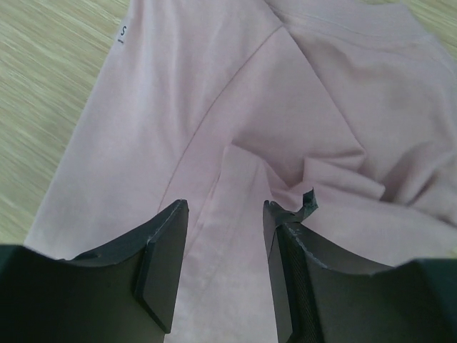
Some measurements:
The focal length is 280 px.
### What's the approach-axis offset to the cloth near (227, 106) from the fingertips, in mm? Roughly is fine. Format: JSON
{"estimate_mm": 78}

